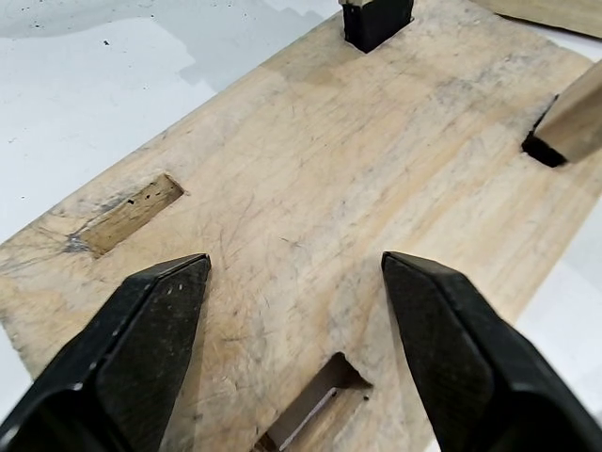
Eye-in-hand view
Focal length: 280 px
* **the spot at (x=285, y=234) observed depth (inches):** 4.2
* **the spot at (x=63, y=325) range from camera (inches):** 3.6
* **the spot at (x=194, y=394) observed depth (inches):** 3.4
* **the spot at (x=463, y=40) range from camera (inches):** 5.5
